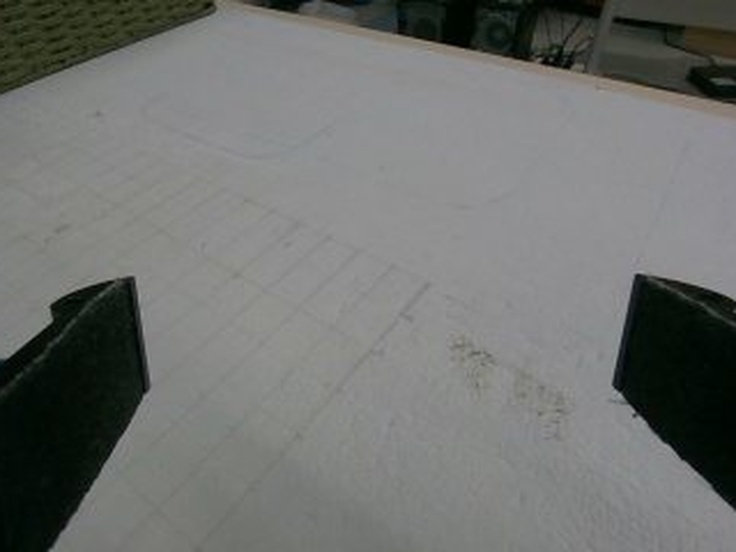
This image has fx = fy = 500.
<question>nearer the camera? the surface at (x=417, y=366) or the surface at (x=134, y=357)</question>
<answer>surface at (x=134, y=357)</answer>
<question>nearer the camera? the surface at (x=594, y=504) or the surface at (x=155, y=118)</question>
<answer>surface at (x=594, y=504)</answer>
<question>nearer the camera? the surface at (x=51, y=341) or the surface at (x=596, y=438)</question>
<answer>surface at (x=51, y=341)</answer>
<question>how far between the surface at (x=51, y=341) and the surface at (x=596, y=438)
(Unit: mm) Number only.</question>
<answer>176</answer>
